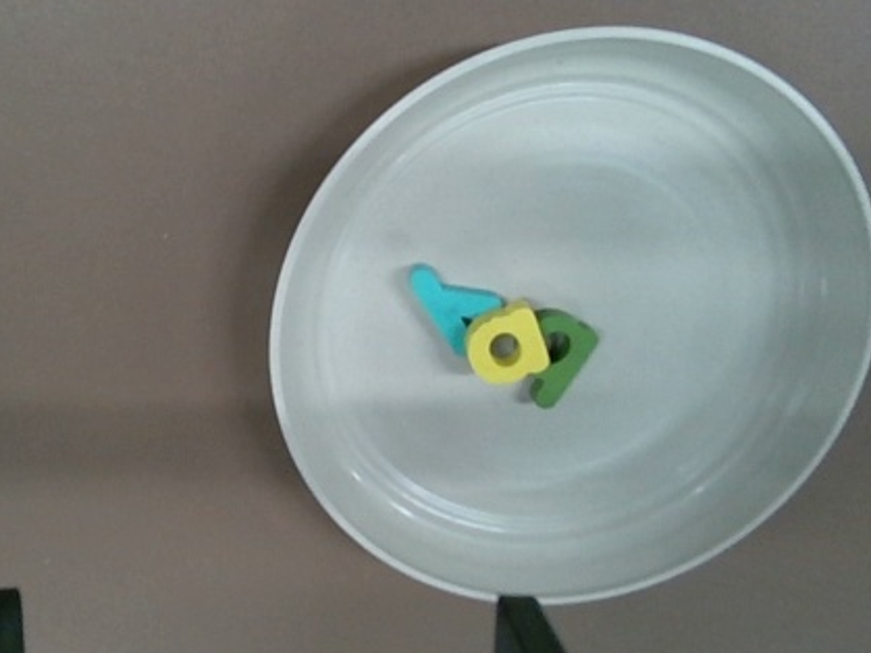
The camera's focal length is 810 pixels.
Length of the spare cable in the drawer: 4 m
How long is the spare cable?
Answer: The spare cable is 4 m long.
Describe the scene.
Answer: A pale, round, shallow dish sits on a plain brownish surface. Inside it, a blue, a yellow and a green letter-shaped piece are clustered together. Dark gripper tips show at the bottom edge of the view.
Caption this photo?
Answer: Three colourful letter-shaped pieces rest together in a pale round dish.
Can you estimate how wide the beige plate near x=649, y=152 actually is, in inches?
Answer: I'd estimate 7.7 inches.
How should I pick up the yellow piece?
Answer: Grip it gently by its outer sides and lift straight up, so the blue and green pieces touching it aren't dragged along.
